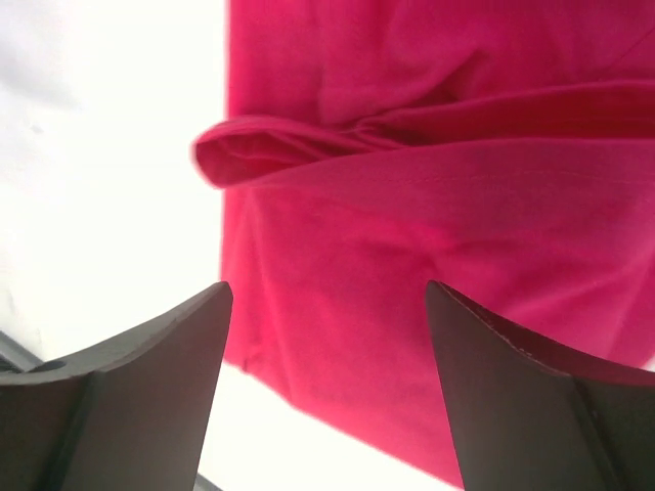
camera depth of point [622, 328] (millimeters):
147
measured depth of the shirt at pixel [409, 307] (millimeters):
188
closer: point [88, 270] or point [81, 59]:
point [81, 59]
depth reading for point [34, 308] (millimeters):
387
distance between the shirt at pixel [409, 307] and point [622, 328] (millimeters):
83
